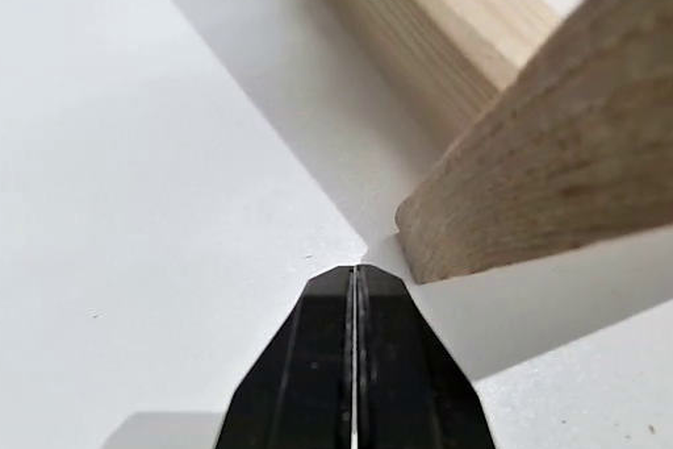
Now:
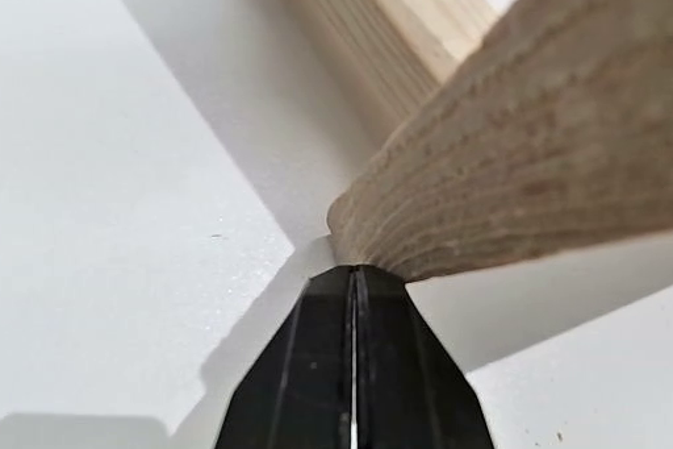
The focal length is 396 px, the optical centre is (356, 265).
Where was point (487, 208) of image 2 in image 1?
moved
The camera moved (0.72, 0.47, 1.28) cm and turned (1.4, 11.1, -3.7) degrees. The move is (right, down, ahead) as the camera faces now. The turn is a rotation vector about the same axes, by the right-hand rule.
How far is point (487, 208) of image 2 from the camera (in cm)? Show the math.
In image 1: it moved, so can't triangulate
Depth ≈ 6.4 cm
